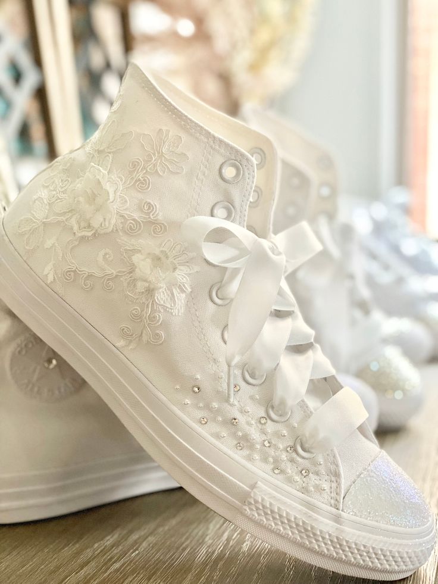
(1) width of the white lace overlay near (119, 217)?
Solution: 9.2 cm
(2) Give the depth of the white rubber toe cap near (387, 497) relative to the camera.
Solution: 44.6 cm
